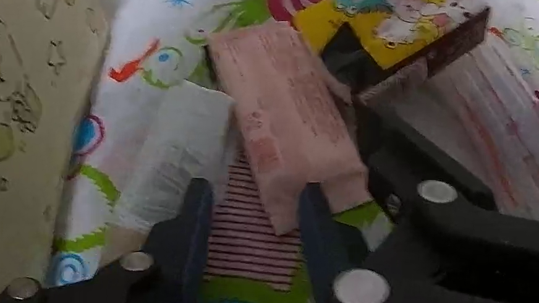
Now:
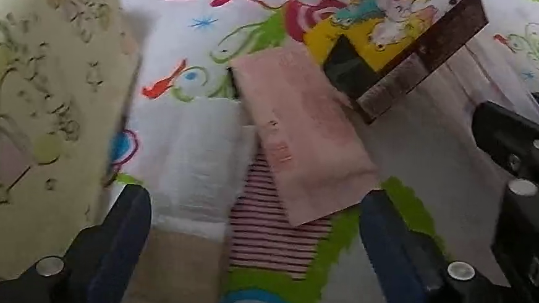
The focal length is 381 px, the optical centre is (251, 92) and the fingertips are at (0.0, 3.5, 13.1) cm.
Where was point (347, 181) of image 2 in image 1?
[336, 184]
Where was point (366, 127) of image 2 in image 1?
[356, 123]
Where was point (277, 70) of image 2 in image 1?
[260, 52]
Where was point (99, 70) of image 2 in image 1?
[62, 50]
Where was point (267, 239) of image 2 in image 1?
[248, 246]
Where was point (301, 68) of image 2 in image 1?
[287, 52]
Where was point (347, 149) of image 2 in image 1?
[337, 148]
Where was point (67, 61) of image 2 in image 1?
[25, 40]
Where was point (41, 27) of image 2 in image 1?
out of view
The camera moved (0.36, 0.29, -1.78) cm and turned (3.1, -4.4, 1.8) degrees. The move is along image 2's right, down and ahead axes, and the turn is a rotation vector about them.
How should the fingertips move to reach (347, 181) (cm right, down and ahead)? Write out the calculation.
Same point in image 1: (336, 184)
Lens distortion: small
Without the rotation = (336, 184) rotated by (-3.1, 4.4, -1.8) degrees = (372, 205)
Disparity in x = 372 - 347 = 25 px
Pixels from centre = 372 - 251 = 121 px
Depth = (focal length · move right - pixels from centre · move ahead) / disparity = (381 · 0.36 - 121 · (-1.78)) / 25 = (137.16 - (-215.38)) / 25 = 352.54 / 25 = 14.1 cm
Right of the camera ≈ 3.7 cm
Down from the camera ≈ 3.4 cm
From the fingertips = (right, down, depth) - fingertips = (3.7, 3.4, 14.1) - (0.0, 3.5, 13.1) = (3.7, -0.1, 1.0) cm
Is that point where the fingertips would close? maybe
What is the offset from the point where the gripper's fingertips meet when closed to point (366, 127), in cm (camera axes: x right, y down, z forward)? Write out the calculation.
Same point in image 1: (356, 123)
Lens distortion: small
Without the rotation = (356, 123) rotated by (-3.1, 4.4, -1.8) degrees = (390, 141)
Disparity in x = 390 - 366 = 24 px
Pixels from centre = 390 - 251 = 139 px
Depth = (focal length · move right - pixels from centre · move ahead) / disparity = (381 · 0.36 - 139 · (-1.78)) / 24 = (137.16 - (-247.42)) / 24 = 384.58 / 24 = 16.0 cm
Right of the camera ≈ 5.0 cm
Down from the camera ≈ 1.5 cm
From the fingertips = (right, down, depth) - fingertips = (5.0, 1.5, 16.0) - (0.0, 3.5, 13.1) = (5.0, -2.0, 2.9) cm
Is that point where the fingertips would close? no
